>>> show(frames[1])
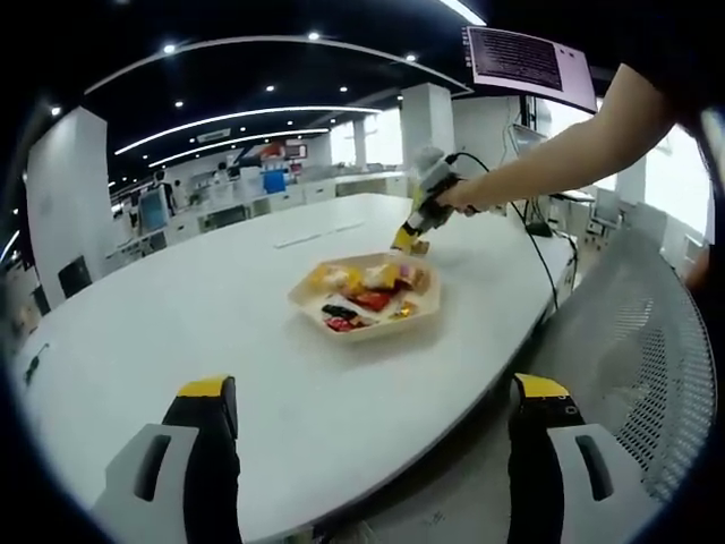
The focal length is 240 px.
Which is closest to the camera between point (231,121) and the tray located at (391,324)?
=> the tray located at (391,324)
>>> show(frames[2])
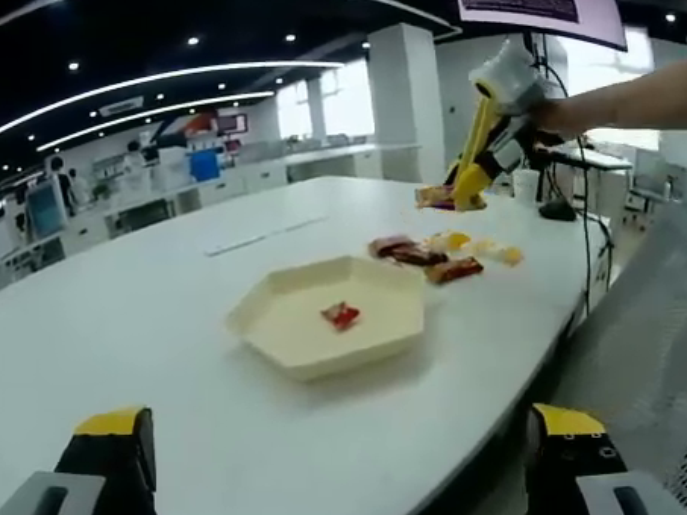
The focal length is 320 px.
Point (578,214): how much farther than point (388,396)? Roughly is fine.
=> 385 mm
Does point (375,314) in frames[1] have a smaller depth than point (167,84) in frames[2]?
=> yep
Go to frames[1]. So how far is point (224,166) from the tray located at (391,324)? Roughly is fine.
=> 6452 mm
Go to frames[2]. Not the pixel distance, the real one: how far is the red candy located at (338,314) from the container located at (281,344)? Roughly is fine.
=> 70 mm
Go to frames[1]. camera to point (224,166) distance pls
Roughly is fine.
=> 4726 mm
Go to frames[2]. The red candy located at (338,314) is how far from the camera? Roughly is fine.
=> 338 mm
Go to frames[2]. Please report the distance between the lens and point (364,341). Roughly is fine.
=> 304 mm
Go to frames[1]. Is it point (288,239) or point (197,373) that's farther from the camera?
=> point (288,239)
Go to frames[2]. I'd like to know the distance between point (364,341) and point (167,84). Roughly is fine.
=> 6287 mm
